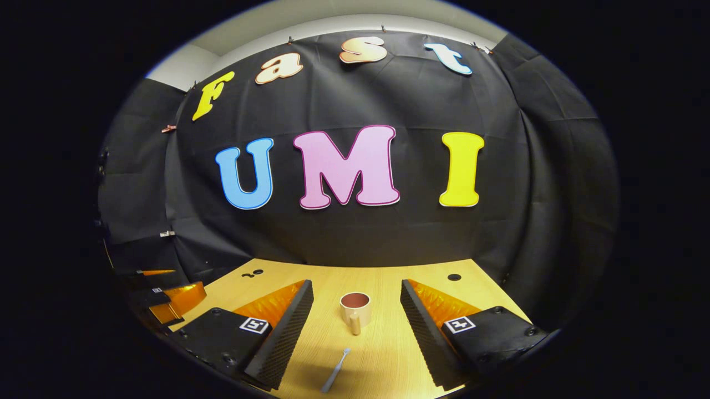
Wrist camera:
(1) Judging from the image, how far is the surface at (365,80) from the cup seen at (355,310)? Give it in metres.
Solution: 0.815
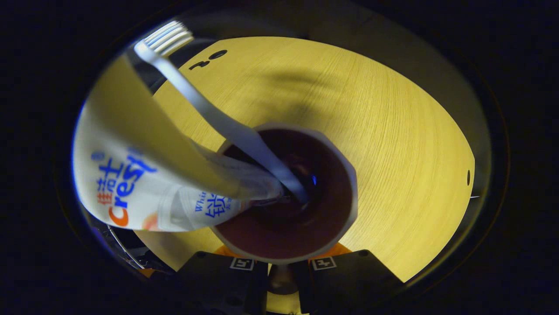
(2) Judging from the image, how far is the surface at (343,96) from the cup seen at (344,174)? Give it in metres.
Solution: 0.169
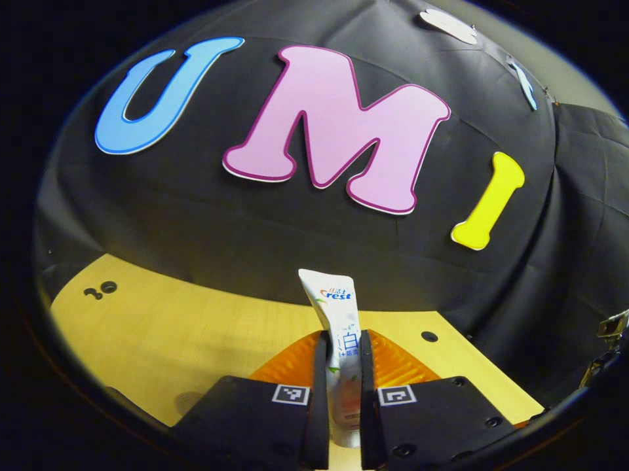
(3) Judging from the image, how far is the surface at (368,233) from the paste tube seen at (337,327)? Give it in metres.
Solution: 0.306
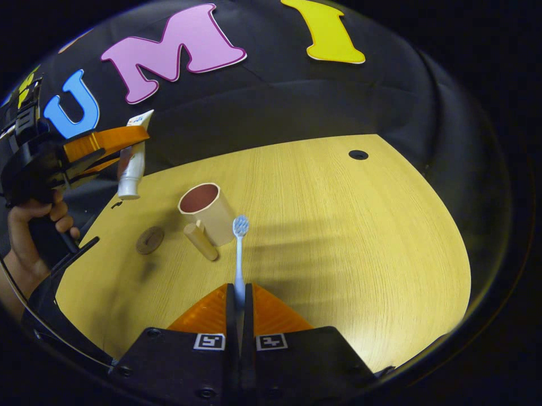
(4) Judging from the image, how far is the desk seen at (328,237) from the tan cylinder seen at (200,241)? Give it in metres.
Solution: 0.200
